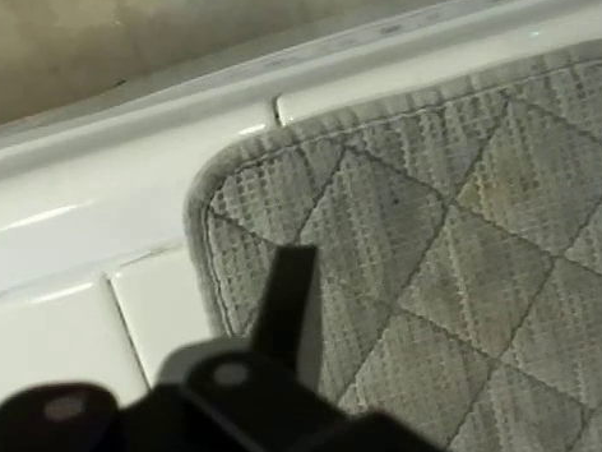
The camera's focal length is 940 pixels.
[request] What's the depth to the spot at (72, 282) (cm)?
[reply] Approximately 38 centimeters.
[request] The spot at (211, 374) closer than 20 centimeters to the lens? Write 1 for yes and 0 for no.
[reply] 1
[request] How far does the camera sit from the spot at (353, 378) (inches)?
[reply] It's 15 inches away.
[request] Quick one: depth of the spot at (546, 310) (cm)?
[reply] Around 38 centimeters.
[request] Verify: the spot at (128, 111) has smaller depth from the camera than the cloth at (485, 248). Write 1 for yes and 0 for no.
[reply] 0
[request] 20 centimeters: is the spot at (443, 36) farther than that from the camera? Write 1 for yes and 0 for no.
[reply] 1
